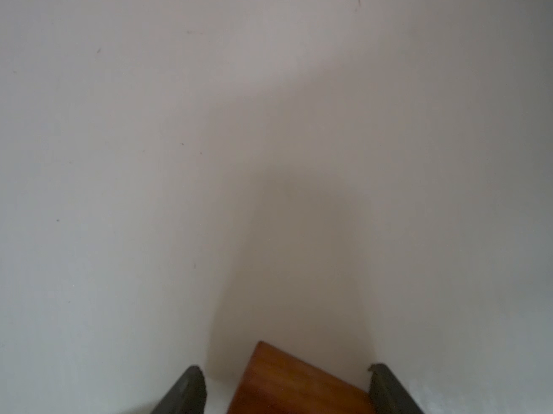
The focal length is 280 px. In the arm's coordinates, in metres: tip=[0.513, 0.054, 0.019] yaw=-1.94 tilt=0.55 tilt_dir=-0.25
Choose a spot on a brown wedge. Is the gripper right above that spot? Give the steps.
Brown wedge: at (292, 412)
Spot straight below the gripper: (284, 383)
Gap right in the picture ≈ 0.003 m
Gap up in the picture ≈ 0.001 m
Picture right, in the arm's axes = (cos(yaw), sin(yaw)) = (cos(-1.94), sin(-1.94)) = (-0.361, -0.933)
Picture up, in the arm's axes = (-sin(yaw), cos(yaw)) = (0.933, -0.361)
Move = gap right × picture right + gap up × picture up = 0.003 × (-0.361, -0.933) + 0.001 × (0.933, -0.361) = (0.000, -0.003) m
Goal = tip + move = (0.513, 0.054) + (0.000, -0.003) = (0.513, 0.051) m
Length of the move = √(0.000² + (-0.003)²) = 0.003 m
Lined up (within 0.02 m)? 0.003 < 0.02, so yes
